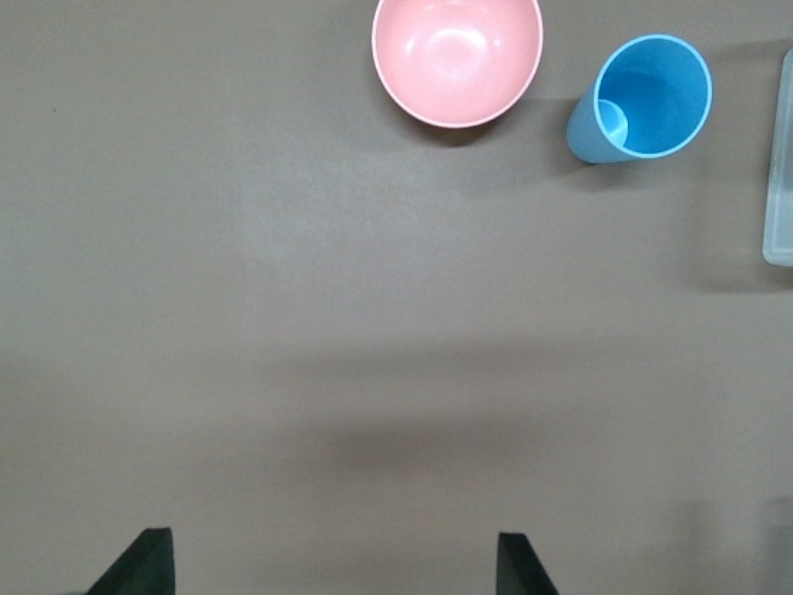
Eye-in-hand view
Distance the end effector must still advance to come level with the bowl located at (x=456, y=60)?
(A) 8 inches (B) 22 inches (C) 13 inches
(C) 13 inches
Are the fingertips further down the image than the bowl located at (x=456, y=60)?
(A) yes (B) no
(A) yes
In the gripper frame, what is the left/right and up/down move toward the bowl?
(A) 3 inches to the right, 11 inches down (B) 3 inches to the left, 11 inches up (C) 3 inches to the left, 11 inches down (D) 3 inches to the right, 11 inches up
(D) 3 inches to the right, 11 inches up
